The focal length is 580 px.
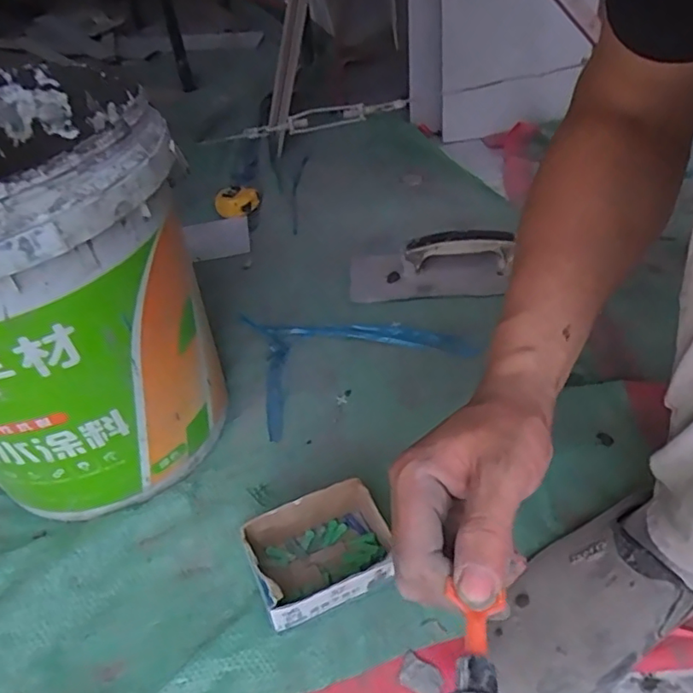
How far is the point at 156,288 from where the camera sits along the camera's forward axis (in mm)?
519

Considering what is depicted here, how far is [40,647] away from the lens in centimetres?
51.2

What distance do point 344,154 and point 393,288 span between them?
1.791 ft

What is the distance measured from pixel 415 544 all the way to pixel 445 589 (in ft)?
0.088

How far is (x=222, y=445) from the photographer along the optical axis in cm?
66.4

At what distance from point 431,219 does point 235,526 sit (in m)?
0.655

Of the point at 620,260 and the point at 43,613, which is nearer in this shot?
the point at 620,260

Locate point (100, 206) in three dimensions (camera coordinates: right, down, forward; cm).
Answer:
(-17.6, -10.0, 41.7)

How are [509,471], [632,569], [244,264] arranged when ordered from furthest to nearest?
[244,264] → [632,569] → [509,471]

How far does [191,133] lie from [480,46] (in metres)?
0.655

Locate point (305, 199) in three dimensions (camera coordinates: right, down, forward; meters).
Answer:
(-0.076, -0.277, 1.097)

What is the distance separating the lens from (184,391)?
59.2 centimetres

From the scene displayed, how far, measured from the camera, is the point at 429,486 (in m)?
0.324

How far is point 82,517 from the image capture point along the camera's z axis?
606 mm

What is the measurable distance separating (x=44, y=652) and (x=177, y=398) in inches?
9.68

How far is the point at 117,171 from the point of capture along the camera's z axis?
16.87 inches

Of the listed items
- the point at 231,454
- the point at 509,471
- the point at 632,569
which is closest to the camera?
the point at 509,471

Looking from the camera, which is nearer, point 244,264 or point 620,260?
point 620,260

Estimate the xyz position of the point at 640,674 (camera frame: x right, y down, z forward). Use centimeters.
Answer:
(23.1, 25.8, 45.8)

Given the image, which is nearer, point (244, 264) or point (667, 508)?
point (667, 508)

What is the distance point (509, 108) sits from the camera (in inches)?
51.55

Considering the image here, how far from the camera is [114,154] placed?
16.84 inches

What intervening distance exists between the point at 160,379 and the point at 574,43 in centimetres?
127.5
